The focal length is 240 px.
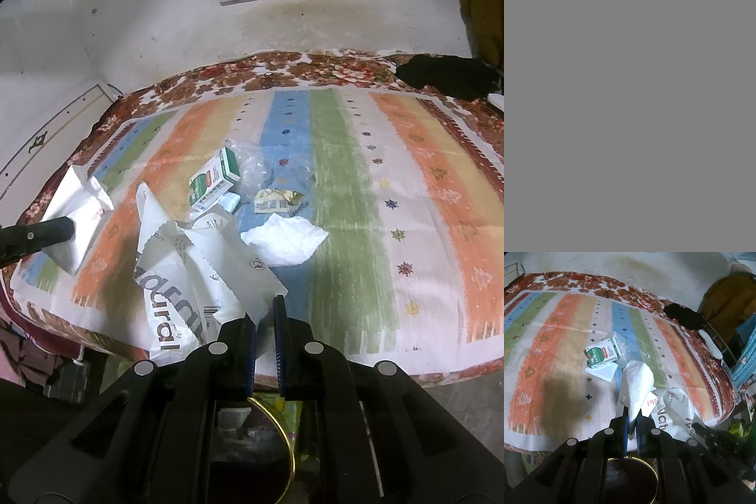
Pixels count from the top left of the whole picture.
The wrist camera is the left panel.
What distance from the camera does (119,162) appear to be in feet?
2.142

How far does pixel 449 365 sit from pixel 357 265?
0.195 m

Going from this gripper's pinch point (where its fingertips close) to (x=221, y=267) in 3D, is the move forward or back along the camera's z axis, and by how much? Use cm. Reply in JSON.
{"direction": "back", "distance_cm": 2.0}

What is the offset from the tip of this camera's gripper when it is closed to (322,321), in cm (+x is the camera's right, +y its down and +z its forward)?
(7.3, 4.8, 12.8)

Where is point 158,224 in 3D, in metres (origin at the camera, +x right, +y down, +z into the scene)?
(-0.049, -0.014, 0.117)

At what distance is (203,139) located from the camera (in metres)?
0.584

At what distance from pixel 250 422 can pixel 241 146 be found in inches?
20.70

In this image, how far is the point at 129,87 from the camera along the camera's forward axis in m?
1.066

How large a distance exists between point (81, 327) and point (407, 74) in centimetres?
133.5

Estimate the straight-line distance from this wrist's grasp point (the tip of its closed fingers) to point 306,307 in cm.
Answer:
15.5

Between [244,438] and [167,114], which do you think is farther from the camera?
[167,114]

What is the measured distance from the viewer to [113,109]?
1011 millimetres

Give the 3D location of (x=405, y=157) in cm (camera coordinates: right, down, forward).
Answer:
(31.3, -19.3, 38.8)

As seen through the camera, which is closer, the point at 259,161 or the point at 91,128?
the point at 259,161

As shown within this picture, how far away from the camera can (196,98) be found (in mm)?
834

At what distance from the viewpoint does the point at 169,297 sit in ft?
0.363

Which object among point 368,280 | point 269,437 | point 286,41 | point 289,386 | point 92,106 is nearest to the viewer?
point 289,386

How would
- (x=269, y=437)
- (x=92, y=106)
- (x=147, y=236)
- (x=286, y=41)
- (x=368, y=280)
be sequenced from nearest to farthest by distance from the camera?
(x=147, y=236) < (x=368, y=280) < (x=269, y=437) < (x=286, y=41) < (x=92, y=106)

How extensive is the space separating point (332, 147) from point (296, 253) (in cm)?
28.1

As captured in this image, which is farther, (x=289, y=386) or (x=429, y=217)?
(x=429, y=217)

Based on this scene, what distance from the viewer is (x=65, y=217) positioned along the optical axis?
14.2cm

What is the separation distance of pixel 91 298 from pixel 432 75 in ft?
4.533

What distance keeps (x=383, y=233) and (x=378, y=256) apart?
0.144ft

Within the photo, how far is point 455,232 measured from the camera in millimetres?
269

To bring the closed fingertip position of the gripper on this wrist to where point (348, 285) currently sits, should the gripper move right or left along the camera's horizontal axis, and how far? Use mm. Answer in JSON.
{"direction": "right", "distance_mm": 112}

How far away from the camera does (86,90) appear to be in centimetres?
90.2

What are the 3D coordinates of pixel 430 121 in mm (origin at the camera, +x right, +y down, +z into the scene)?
(509, -376, 464)
